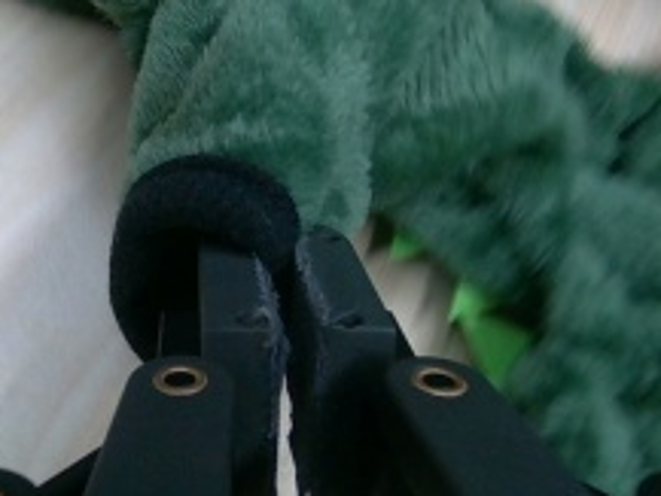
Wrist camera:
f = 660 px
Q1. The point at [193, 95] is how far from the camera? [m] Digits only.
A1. 0.119

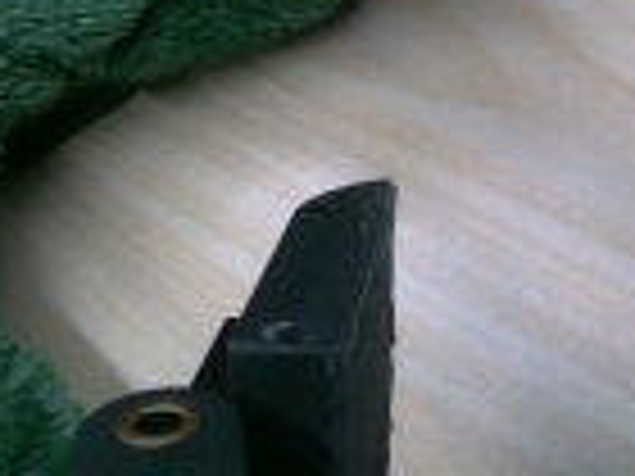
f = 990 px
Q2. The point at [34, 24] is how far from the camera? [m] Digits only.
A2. 0.158

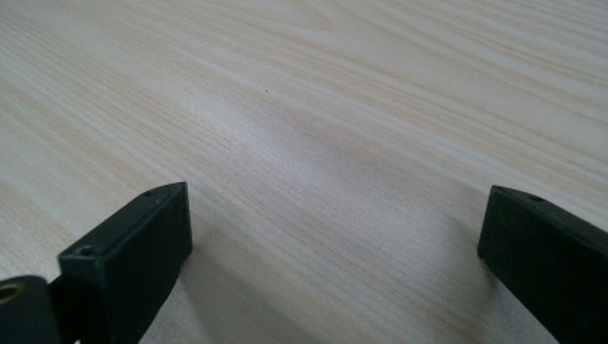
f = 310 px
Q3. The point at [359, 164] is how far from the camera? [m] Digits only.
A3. 0.113

